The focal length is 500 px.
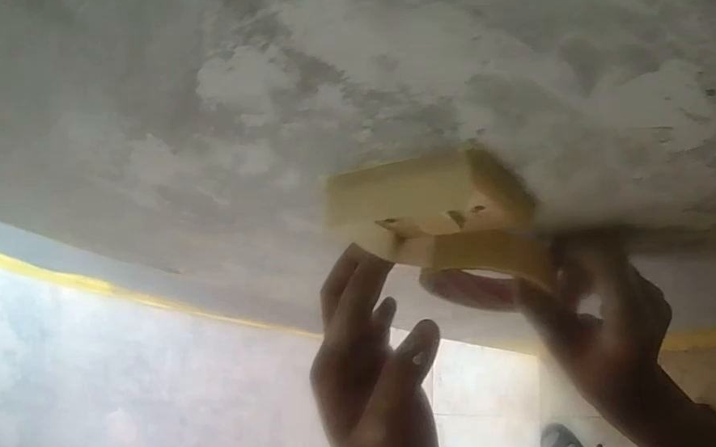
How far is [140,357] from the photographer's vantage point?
118.5 centimetres

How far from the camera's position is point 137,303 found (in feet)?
3.962

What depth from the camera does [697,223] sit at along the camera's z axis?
0.764 feet

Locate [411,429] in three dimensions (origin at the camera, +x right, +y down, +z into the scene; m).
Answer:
(0.025, 0.111, 0.251)

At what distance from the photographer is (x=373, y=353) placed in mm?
286

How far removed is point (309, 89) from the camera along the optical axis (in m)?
0.159

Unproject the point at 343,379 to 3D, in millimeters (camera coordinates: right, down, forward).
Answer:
(-11, 86, 269)

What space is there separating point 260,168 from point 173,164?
0.044m

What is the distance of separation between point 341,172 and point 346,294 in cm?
8.8

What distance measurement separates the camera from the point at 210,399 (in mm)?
1364

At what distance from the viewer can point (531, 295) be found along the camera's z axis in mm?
286

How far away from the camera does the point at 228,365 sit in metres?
1.435

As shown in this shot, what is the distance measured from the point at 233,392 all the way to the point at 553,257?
4.444 ft

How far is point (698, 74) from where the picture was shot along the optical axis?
0.392 feet

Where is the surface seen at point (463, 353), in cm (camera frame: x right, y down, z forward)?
(35.5, 44.5, 163.3)

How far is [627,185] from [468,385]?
1528 millimetres
